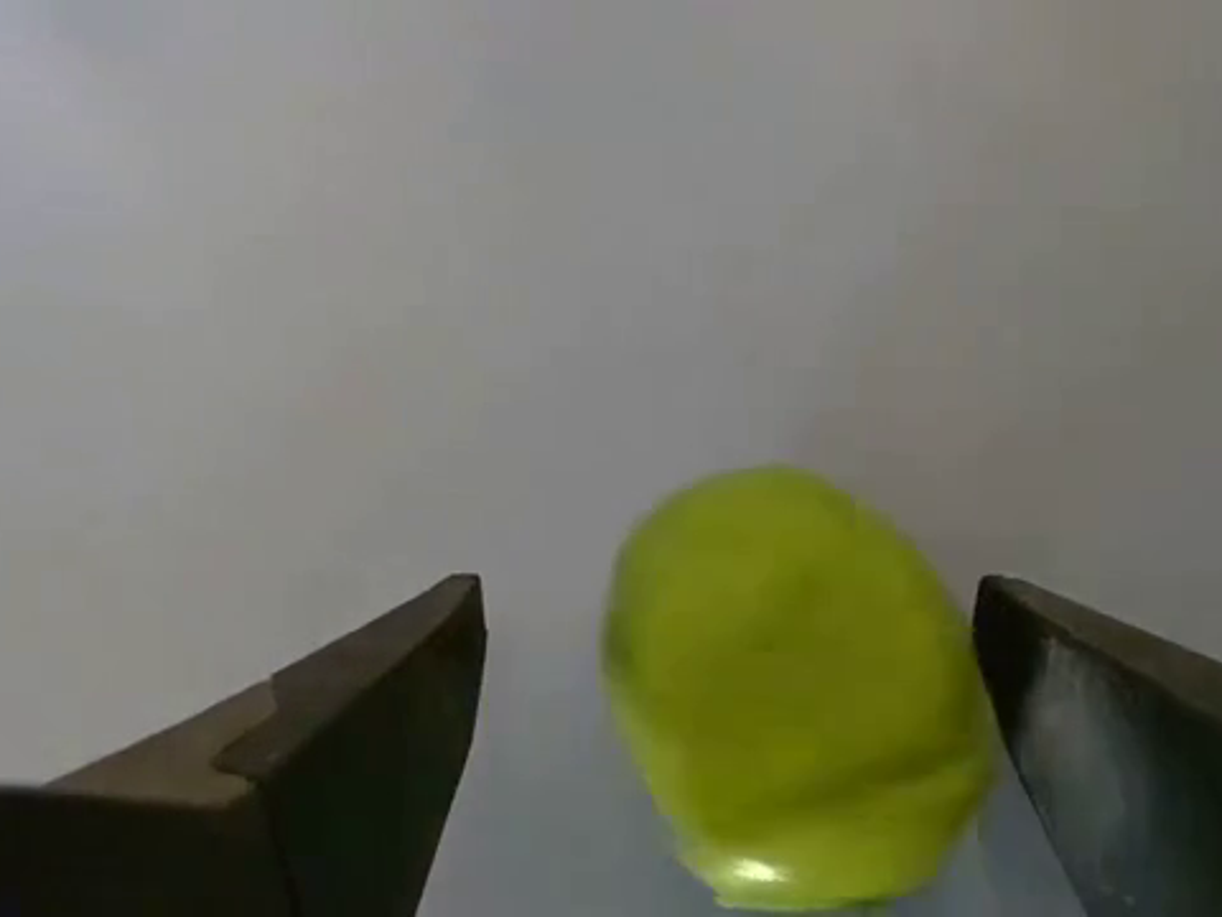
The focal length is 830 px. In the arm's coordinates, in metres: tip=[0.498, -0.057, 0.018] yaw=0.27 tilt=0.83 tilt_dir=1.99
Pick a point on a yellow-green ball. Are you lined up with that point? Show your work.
Yellow-green ball: at (793, 686)
Spot straight below the gripper: (734, 611)
Gap right in the picture: about 0.006 m
Gap up in the picture: about -0.011 m
Picture right, in the arm's axes = (cos(yaw), sin(yaw)) = (cos(0.27), sin(0.27)) = (0.964, 0.267)
Picture up, in the arm's axes = (-sin(yaw), cos(yaw)) = (-0.267, 0.964)
Move = gap right * picture right + gap up * picture up = 0.006 * (0.964, 0.267) + (-0.011) * (-0.267, 0.964) = (0.009, -0.009) m
Target = tip + move = (0.498, -0.057) + (0.009, -0.009) = (0.507, -0.066) m
Length of the move = sqrt(0.009^2 + (-0.009)^2) = 0.013 m
Lined up (within 0.02 m)? 0.013 < 0.02, so yes
